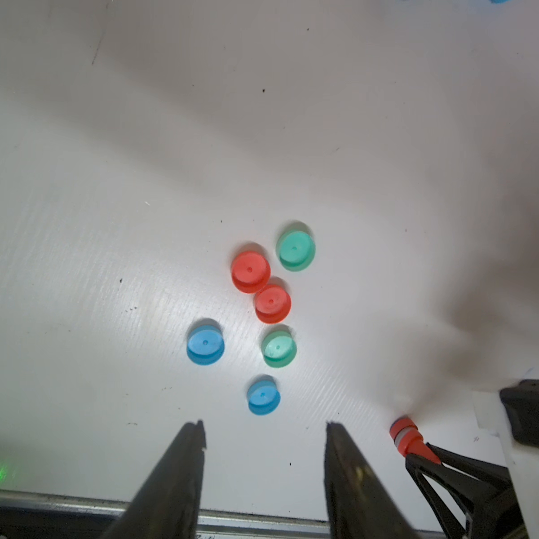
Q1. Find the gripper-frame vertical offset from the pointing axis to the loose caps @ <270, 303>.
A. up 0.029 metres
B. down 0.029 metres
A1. B

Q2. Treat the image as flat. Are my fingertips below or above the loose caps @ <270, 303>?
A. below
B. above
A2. A

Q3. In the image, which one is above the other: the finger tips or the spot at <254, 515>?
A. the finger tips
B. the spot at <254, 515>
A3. A

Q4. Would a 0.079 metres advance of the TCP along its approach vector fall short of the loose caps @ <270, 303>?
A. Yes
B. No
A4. A

